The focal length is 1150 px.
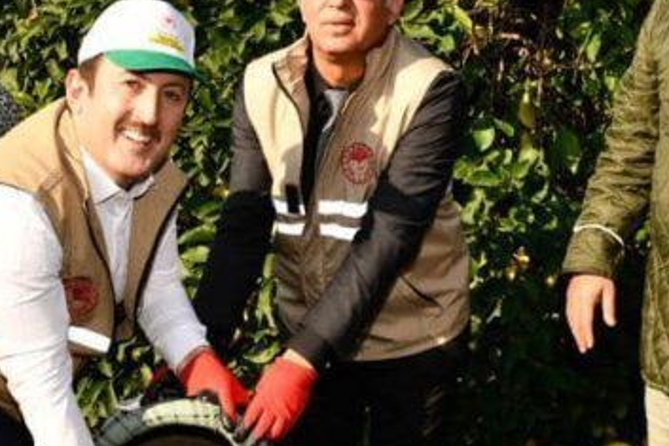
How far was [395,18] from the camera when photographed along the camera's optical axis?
3371mm

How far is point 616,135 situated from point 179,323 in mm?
1419

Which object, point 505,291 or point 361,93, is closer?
point 361,93

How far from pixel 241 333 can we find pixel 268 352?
142 mm

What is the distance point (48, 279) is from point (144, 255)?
1.51 feet

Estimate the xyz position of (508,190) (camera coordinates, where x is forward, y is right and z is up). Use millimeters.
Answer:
(4420, 632, 114)

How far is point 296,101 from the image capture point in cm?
343

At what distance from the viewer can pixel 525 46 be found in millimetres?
4830

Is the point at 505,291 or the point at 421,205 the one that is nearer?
the point at 421,205

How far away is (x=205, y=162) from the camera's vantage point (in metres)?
4.49

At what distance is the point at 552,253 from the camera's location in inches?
179

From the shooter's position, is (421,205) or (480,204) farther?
(480,204)

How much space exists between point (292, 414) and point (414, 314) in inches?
23.1

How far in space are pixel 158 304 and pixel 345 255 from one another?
59cm

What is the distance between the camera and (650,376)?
11.3ft

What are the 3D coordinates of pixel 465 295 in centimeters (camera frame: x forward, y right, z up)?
(360, 39, -22)

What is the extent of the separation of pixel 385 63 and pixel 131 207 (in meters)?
0.89

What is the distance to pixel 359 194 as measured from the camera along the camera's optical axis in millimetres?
3440

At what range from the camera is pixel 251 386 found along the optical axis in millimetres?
4565

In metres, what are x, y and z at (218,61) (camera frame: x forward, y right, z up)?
(4.40, -0.44, 0.61)

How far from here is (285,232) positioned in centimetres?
359
